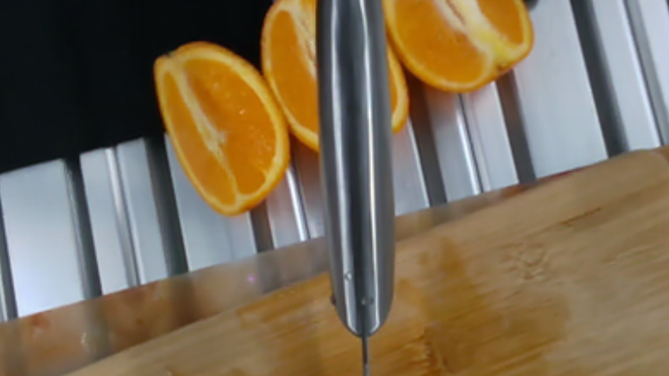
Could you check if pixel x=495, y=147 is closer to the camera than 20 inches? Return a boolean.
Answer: true
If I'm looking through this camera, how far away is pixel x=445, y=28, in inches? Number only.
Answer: 12.7
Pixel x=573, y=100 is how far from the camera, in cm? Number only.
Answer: 34.1
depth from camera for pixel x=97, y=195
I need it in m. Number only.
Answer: 0.365
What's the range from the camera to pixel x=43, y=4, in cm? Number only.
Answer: 38.1
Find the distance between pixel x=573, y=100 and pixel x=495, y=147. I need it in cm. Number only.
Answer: 4.0
